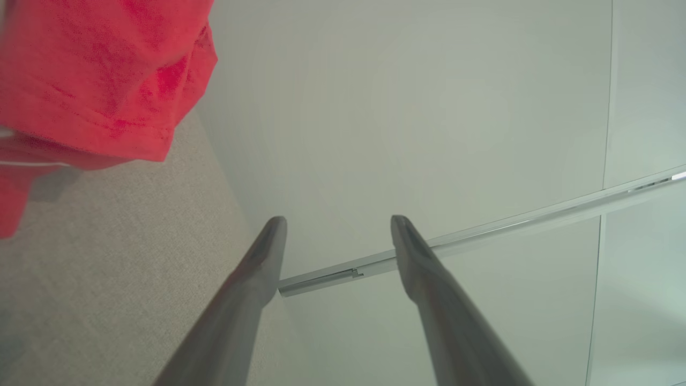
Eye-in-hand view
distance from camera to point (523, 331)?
approximately 85.7cm
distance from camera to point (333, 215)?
approximately 70.4cm
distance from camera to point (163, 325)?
approximately 18.9cm
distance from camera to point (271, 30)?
approximately 53.7cm
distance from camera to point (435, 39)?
approximately 56.2cm
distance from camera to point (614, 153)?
approximately 65.6cm
